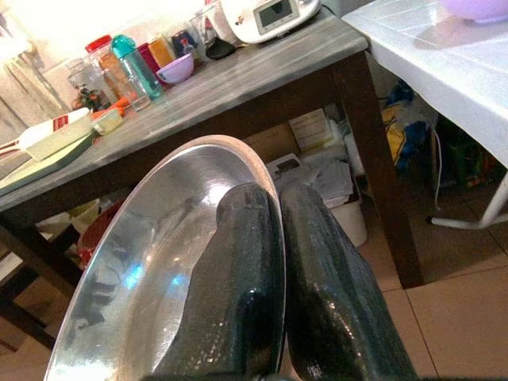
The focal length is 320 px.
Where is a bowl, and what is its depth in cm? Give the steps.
Pixel: (177, 71)
Edges: (161, 79), (193, 63)
Apparent size = sqrt((193 - 161)^2 + (79 - 63)^2) = 36 px
Physical size: about 11.8 cm
Depth = focal length * physical size / apparent size = 320 * 11.8 / 36 = 104.9 cm
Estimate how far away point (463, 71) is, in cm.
28.8
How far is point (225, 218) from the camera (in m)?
0.080
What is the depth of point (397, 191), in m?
0.731
